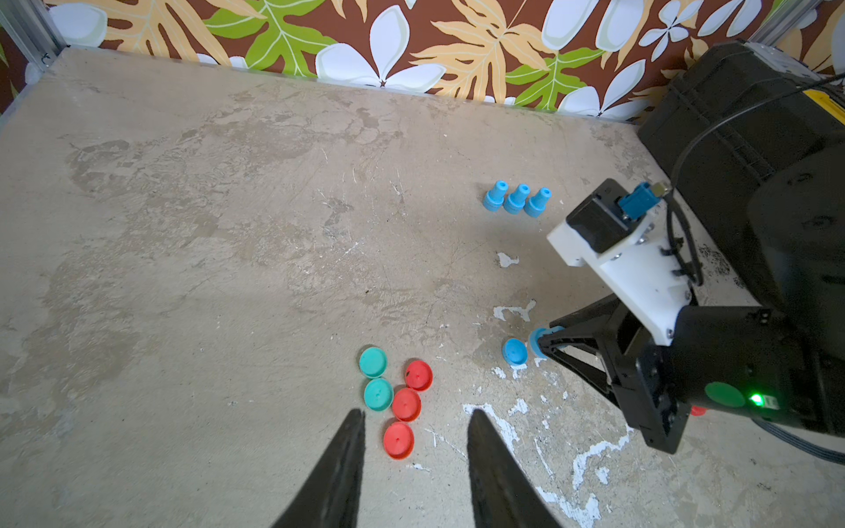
- the red cap located at (397, 435) from gripper fingertips: 18.6 centimetres.
